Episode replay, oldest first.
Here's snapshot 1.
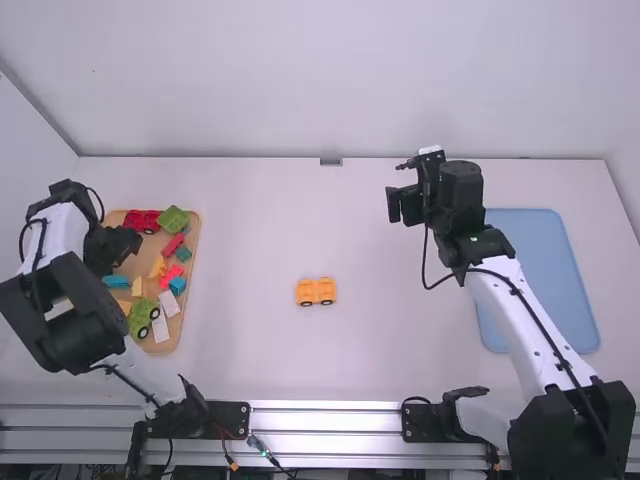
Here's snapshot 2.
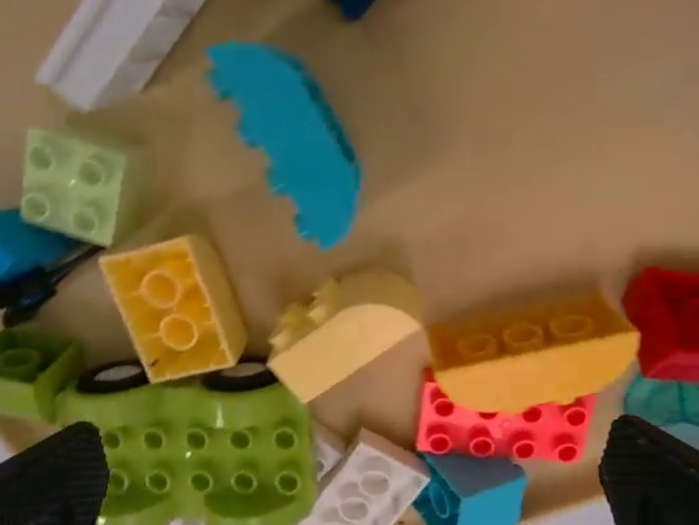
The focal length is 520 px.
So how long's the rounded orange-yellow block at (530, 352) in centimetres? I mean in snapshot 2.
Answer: 6.4
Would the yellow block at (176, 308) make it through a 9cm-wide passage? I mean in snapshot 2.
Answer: Yes
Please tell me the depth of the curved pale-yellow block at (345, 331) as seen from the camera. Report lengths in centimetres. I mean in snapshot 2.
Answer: 16.3
